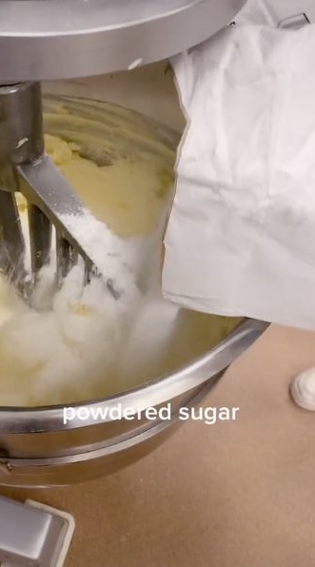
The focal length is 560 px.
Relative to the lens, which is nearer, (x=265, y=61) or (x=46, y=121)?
(x=265, y=61)

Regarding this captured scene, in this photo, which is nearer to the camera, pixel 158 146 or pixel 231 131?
pixel 231 131

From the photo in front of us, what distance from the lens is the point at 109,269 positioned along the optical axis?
67 centimetres

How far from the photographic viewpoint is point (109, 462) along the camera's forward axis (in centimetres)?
65

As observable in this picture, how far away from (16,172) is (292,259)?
0.79 ft

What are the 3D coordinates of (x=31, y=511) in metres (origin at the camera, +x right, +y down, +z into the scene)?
(-0.20, 0.36, 0.87)

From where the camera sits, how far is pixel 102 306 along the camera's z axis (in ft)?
2.37

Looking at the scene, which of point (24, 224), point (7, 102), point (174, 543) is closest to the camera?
point (7, 102)

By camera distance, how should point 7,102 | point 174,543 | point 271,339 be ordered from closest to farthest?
point 7,102 < point 174,543 < point 271,339

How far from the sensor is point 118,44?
0.98 ft

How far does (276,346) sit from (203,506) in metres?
0.37

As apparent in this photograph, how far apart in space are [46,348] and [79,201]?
0.92 ft

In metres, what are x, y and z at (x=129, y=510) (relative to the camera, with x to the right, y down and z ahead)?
(-0.05, 0.40, 0.96)

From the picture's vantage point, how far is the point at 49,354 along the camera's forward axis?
0.72 metres

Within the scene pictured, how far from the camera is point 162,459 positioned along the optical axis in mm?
1020

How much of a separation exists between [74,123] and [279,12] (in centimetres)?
43

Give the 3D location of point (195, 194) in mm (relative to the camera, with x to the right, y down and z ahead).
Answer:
(28, -66, 416)

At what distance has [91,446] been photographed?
570 mm

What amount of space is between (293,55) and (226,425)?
30.7 inches

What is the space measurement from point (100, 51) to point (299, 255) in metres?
0.22

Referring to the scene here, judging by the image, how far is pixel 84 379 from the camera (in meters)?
0.71

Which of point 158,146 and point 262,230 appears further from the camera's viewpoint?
point 158,146

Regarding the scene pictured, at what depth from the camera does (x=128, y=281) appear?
2.23 feet
